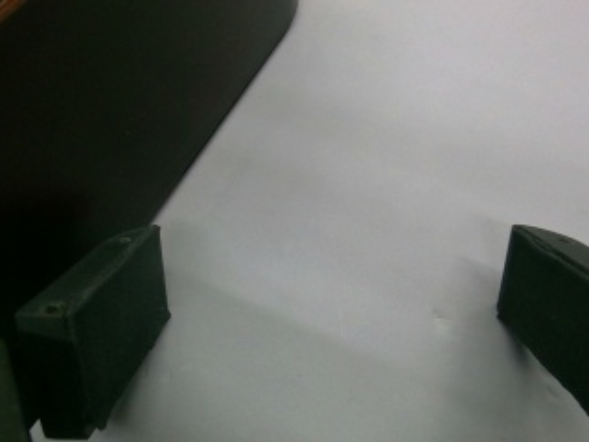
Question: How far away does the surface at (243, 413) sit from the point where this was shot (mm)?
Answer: 117 mm

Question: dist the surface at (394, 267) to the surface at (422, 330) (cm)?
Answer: 2.2 cm

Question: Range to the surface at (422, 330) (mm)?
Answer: 126 mm

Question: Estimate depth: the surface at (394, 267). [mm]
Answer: 137 mm

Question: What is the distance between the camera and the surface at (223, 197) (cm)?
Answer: 15.3 cm

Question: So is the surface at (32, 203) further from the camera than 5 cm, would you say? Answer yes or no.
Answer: Yes

